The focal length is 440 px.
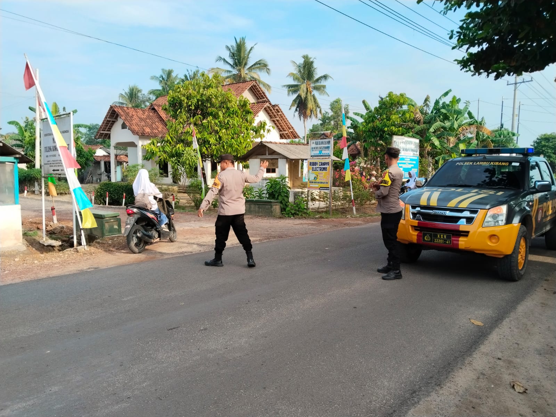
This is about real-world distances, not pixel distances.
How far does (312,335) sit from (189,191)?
14.7 metres

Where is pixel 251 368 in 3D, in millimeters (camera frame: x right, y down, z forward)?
(-222, 1338, 3645)

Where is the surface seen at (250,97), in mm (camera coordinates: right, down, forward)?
(-1957, -7941, 31344)

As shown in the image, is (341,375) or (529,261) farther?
(529,261)

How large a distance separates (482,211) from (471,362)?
9.48ft

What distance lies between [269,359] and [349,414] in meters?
1.01

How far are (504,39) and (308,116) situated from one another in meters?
41.5

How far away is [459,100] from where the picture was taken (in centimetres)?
2509

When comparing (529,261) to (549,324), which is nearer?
(549,324)

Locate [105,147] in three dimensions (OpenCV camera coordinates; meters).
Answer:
(-20.08, -7.10, 50.84)

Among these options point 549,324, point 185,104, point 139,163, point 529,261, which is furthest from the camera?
point 139,163

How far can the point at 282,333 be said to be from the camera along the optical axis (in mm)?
4398

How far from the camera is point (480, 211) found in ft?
20.1

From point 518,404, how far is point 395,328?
1455 millimetres

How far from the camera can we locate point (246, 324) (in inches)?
183

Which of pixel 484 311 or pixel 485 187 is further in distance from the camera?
pixel 485 187

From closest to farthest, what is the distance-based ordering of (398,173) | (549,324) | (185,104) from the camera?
(549,324) < (398,173) < (185,104)

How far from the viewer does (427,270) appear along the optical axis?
709 centimetres

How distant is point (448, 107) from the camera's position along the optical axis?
2456cm

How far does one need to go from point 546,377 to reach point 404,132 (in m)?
22.3

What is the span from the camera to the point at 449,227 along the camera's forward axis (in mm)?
6293

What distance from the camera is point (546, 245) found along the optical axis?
29.8ft

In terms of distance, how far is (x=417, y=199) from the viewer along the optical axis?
681 centimetres
